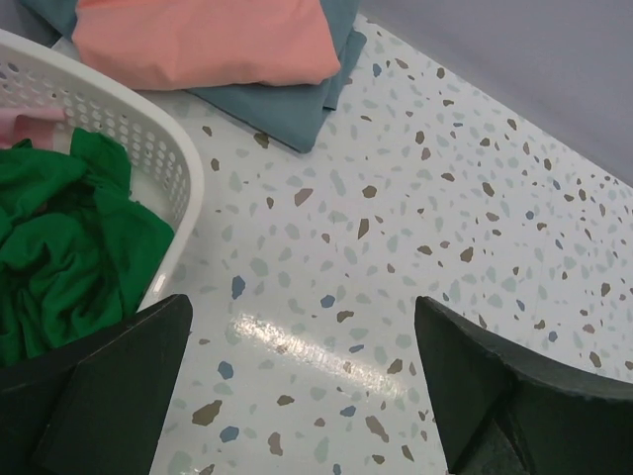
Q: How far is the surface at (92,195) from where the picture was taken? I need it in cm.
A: about 30.9 centimeters
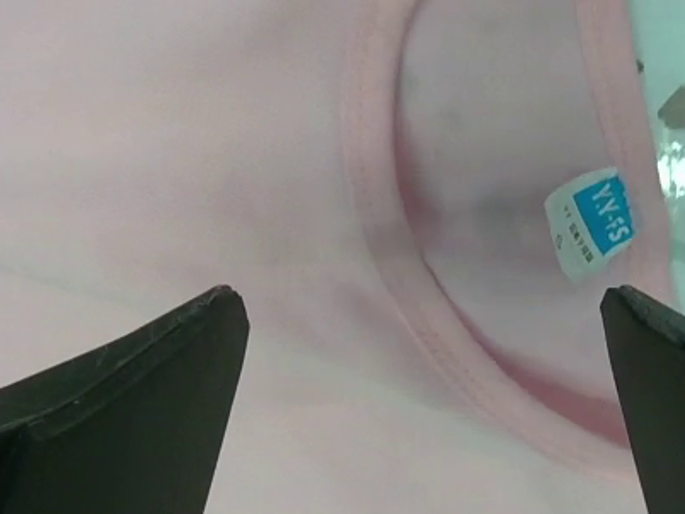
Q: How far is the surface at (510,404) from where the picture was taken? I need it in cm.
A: about 20.6 centimeters
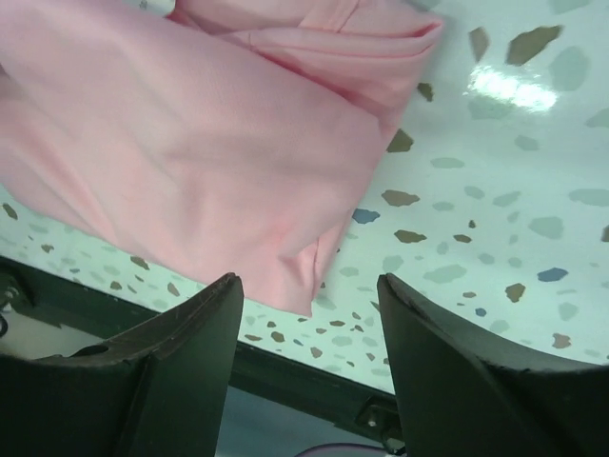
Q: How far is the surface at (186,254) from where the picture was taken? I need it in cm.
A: about 26.5 centimeters
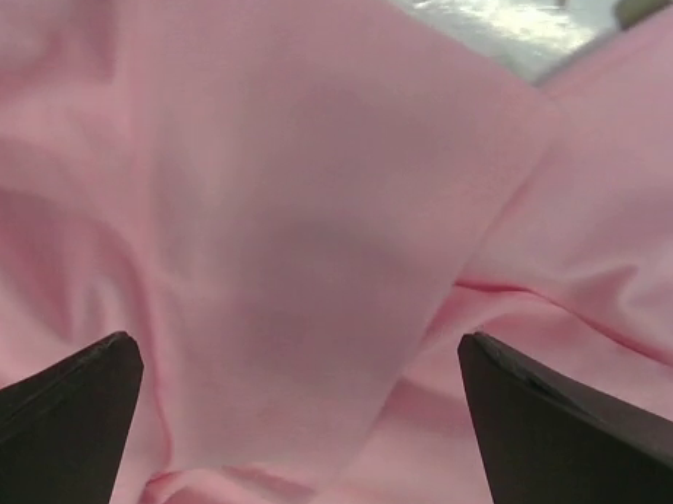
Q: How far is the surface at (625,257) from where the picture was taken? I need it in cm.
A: about 19.9 centimeters
